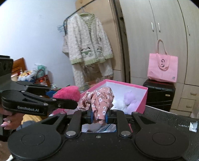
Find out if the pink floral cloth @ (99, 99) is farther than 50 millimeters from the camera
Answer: Yes
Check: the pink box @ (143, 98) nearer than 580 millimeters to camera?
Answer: Yes
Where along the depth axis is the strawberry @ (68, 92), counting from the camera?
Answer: 173 millimeters
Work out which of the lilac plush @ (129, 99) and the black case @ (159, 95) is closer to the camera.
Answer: The lilac plush
